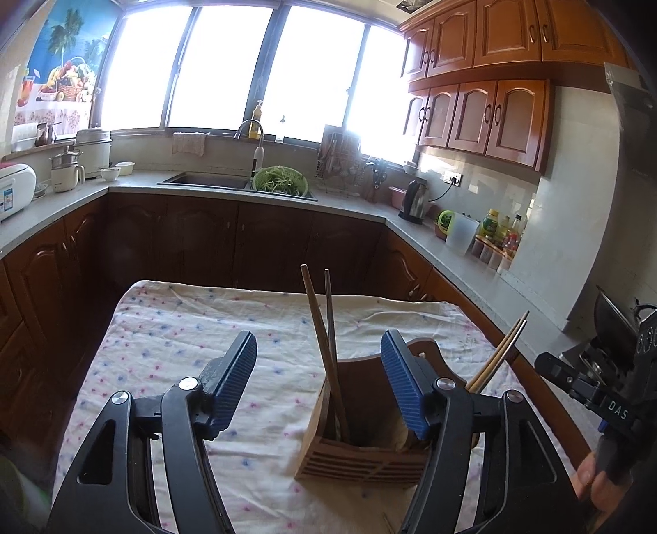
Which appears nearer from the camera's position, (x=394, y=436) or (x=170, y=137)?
(x=394, y=436)

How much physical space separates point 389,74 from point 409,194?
3.699ft

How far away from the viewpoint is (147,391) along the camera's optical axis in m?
0.251

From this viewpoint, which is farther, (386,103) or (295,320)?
(386,103)

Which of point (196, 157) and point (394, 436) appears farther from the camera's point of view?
point (196, 157)

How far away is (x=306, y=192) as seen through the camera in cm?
131.5

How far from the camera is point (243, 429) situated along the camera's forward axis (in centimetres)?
25.2

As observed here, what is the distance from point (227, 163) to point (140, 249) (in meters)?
0.760

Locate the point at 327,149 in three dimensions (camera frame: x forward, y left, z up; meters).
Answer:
(1.382, -0.068, 0.711)

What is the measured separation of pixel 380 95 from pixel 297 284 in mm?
1544

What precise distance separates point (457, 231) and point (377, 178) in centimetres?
71.6

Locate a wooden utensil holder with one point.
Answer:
[361,444]

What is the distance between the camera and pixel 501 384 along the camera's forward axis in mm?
377

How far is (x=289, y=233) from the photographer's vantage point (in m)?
1.189

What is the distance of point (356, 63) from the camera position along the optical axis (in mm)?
1409

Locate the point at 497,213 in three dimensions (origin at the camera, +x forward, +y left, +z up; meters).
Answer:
(1.039, -0.932, 0.287)

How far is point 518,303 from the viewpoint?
64.2cm

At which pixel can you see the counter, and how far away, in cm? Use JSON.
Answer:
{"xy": [173, 329], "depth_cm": 36.3}

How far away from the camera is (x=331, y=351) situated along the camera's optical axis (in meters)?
0.188
